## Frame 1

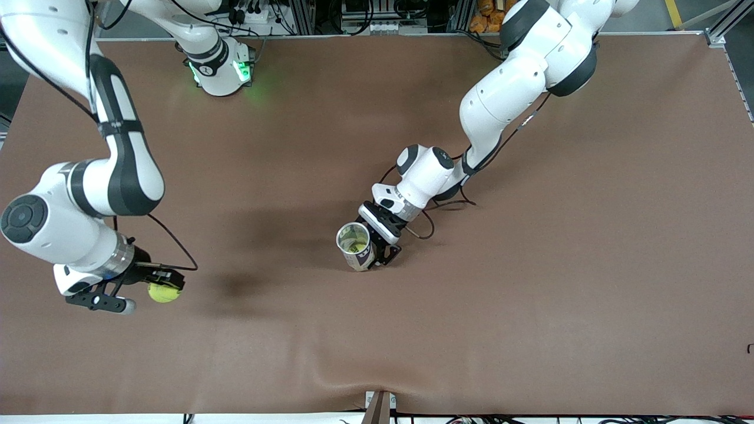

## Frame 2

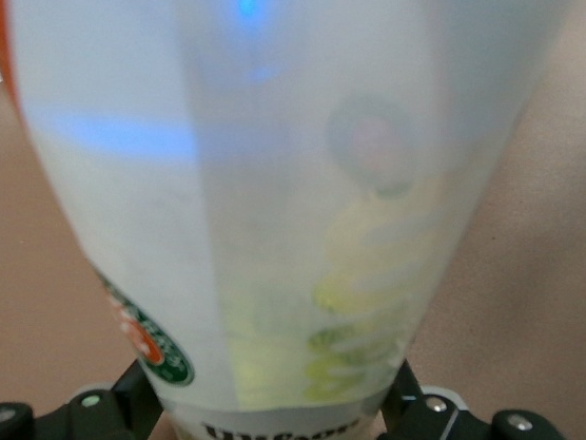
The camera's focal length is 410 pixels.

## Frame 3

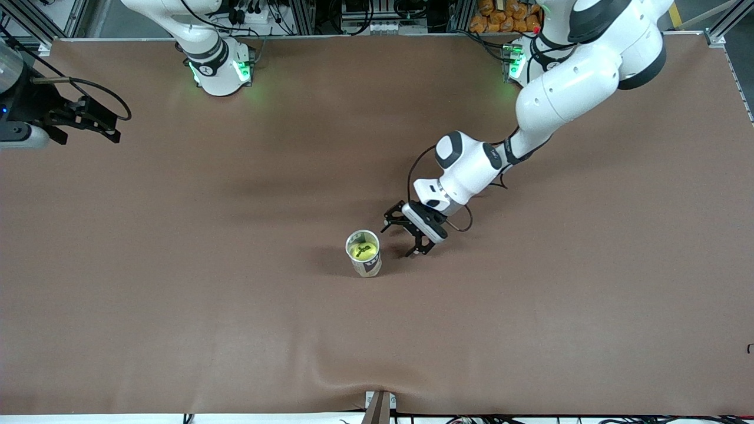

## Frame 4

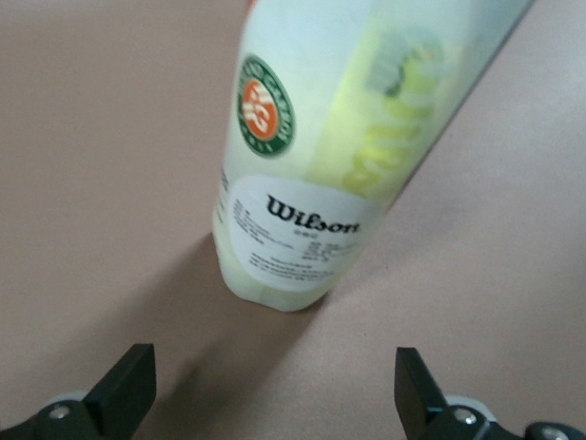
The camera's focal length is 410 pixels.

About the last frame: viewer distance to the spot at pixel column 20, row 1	11.9 inches
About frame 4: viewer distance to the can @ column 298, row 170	4.9 inches
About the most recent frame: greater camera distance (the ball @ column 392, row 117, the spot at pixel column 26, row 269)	the spot at pixel column 26, row 269
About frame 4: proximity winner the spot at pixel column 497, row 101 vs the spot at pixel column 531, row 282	the spot at pixel column 531, row 282
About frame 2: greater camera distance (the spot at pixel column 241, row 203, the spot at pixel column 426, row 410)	the spot at pixel column 426, row 410
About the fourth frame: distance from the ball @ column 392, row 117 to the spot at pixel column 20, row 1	12.9 inches
